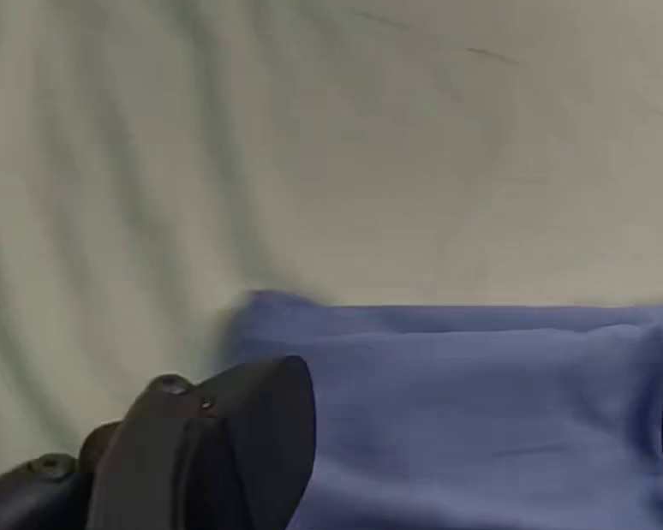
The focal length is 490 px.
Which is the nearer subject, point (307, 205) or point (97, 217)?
point (97, 217)

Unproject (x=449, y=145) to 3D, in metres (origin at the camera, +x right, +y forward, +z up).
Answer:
(0.064, 0.258, 0.066)

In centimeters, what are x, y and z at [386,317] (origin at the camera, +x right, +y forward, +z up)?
(2.3, 21.2, -2.3)

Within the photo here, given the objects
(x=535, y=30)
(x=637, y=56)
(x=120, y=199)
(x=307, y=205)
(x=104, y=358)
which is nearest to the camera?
(x=104, y=358)

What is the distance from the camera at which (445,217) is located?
242 millimetres

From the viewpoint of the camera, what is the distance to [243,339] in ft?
0.63

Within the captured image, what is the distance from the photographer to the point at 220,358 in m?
0.19

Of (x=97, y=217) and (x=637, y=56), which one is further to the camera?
(x=637, y=56)

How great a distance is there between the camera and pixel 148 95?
21.7 centimetres

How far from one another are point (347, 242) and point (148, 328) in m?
0.09

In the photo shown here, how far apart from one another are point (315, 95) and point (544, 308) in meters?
0.16

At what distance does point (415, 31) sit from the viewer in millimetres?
283

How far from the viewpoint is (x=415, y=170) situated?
24.7 cm

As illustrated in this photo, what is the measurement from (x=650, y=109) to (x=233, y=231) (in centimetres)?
36.0

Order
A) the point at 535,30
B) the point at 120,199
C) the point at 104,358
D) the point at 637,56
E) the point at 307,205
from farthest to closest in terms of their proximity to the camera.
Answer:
the point at 637,56, the point at 535,30, the point at 307,205, the point at 120,199, the point at 104,358

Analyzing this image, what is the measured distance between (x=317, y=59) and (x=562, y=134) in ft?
0.56

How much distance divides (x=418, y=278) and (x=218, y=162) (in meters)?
0.10

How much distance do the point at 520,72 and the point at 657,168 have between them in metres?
0.14

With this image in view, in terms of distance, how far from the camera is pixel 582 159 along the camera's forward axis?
0.29 m

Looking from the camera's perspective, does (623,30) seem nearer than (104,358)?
No

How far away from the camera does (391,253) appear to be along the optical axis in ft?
0.74

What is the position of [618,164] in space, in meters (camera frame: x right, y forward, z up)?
(0.203, 0.297, 0.066)

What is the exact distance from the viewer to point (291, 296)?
20.5cm
